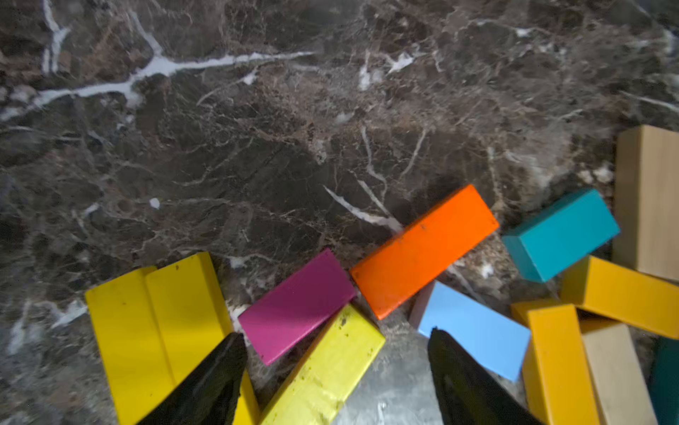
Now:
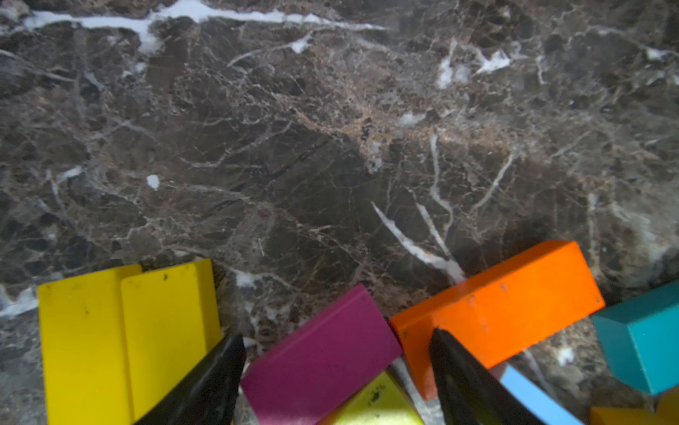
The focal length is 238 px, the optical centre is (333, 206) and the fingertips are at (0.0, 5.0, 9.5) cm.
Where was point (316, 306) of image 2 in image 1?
[294, 270]
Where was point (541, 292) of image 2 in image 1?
[452, 225]
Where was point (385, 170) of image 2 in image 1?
[330, 160]
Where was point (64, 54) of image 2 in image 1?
[69, 120]
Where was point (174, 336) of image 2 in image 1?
[191, 309]
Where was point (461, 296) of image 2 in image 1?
[394, 240]
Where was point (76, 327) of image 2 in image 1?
[119, 316]
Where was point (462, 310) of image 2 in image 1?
[396, 250]
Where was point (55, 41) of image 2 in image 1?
[60, 111]
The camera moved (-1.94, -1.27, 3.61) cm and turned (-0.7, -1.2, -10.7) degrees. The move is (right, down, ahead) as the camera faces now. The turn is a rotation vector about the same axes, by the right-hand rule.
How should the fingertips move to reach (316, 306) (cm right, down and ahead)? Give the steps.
Match in image 1: (294, 270)
Lens distortion: small
Corrected for the turn = (294, 270) rotated by (0.7, 1.2, 10.7) degrees = (288, 259)
Shift in y = 259 − 306 = -47 px
Pixels from centre = 259 − 206 = 53 px
Depth = (focal length × move down − pixels from centre × move ahead) ÷ shift = (238 × (-1.27) − 53 × 3.61) ÷ (-47) = (-302.26 − 191.33) ÷ (-47) = -493.59 ÷ (-47) = 10.5 cm
Right of the camera ≈ -0.7 cm
Down from the camera ≈ 4.1 cm
Offset = (right, down, depth) − fingertips = (-0.7, 4.1, 10.5) − (0.0, 5.0, 9.5) = (-0.7, -0.9, 1.0) cm
Between the fingers? maybe
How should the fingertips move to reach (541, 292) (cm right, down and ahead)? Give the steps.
Match in image 1: (452, 225)
Lens distortion: small
Corrected for the turn = (452, 225) rotated by (0.7, 1.2, 10.7) degrees = (453, 245)
Shift in x = 453 − 541 = -88 px
Pixels from centre = 453 − 333 = 120 px
Depth = (focal length × move right − pixels from centre × move ahead) ÷ shift = (238 × (-1.94) − 120 × 3.61) ÷ (-88) = (-461.72 − 433.2) ÷ (-88) = -894.92 ÷ (-88) = 10.2 cm
Right of the camera ≈ 9.0 cm
Down from the camera ≈ 3.5 cm
Offset = (right, down, depth) − fingertips = (9.0, 3.5, 10.2) − (0.0, 5.0, 9.5) = (9.0, -1.5, 0.7) cm
Between the fingers? no
